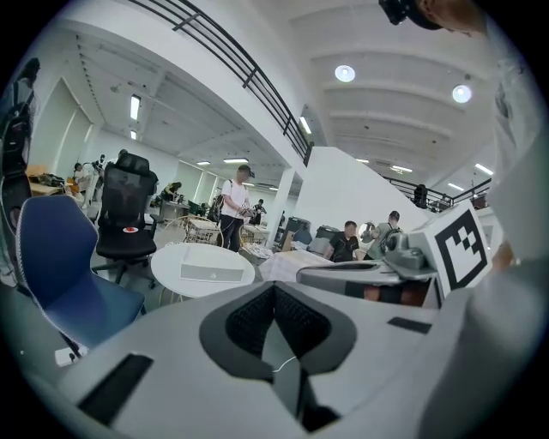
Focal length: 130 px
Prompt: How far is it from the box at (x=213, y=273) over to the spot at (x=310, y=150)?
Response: 4.79 m

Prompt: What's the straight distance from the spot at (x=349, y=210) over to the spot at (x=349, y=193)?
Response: 0.52 m

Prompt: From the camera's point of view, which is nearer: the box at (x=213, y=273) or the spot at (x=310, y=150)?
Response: The box at (x=213, y=273)

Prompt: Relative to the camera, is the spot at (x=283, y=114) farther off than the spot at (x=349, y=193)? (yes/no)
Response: No

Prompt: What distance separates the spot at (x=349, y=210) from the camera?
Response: 3.38 m

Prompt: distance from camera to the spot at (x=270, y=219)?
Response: 3.41 m

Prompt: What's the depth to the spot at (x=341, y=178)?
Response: 3.58 m

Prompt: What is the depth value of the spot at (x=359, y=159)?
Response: 6.59 m

